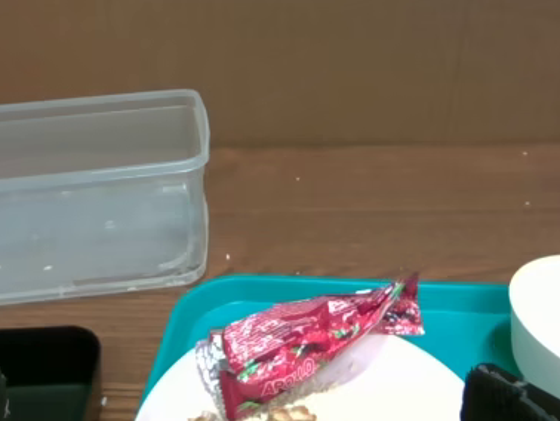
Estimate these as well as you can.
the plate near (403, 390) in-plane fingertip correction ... 9.7 centimeters right, then 14.1 centimeters down
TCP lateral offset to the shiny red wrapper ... 2.4 centimeters right
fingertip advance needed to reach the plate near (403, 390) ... 13.2 centimeters
